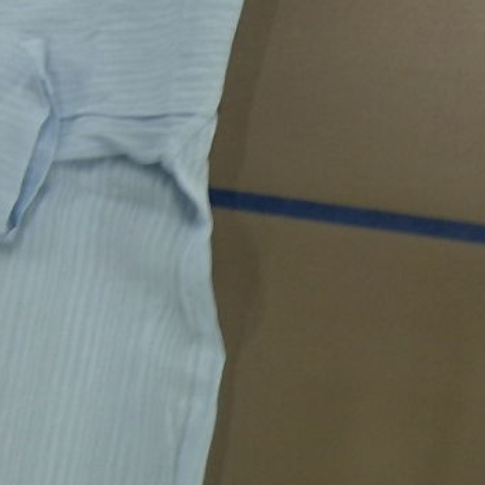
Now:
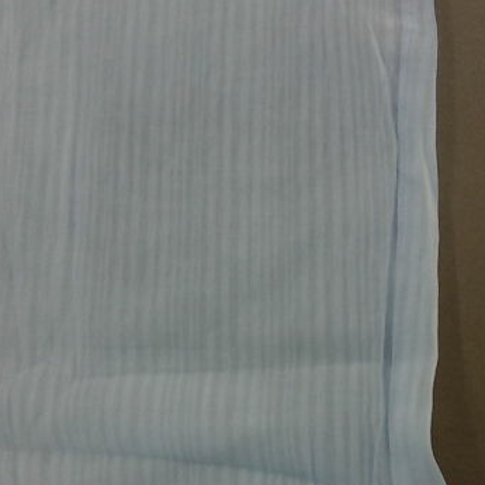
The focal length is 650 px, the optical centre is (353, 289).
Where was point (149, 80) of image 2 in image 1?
out of view
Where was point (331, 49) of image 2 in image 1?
[132, 417]
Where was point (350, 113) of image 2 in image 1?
[136, 471]
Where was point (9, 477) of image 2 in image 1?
out of view
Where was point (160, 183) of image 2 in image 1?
out of view
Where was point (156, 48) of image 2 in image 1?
[3, 387]
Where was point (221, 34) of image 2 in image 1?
[54, 385]
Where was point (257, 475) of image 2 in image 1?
out of view
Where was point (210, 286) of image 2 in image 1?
out of view
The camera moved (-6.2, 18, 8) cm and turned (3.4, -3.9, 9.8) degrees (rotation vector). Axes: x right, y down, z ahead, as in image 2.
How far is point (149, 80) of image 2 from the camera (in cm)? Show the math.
Match in image 1: out of view, so can't triangulate
Estimated depth ≈ 23.6 cm
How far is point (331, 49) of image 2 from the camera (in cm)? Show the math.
Match in image 1: (132, 417)
Lens distortion: small
Corrected for the turn = (132, 417) rotated by (-3.4, 3.9, -9.8) degrees = (205, 487)
Parallax in y = 487 - 49 = 438 px
Pixels from centre = 487 - 289 = 198 px
Depth = (focal length · move down - pixels from centre · move ahead) / parallax = (650 · 18 - 198 · 8) / 438 = (11700 - 1584) / 438 = 10116 / 438 = 23.1 cm
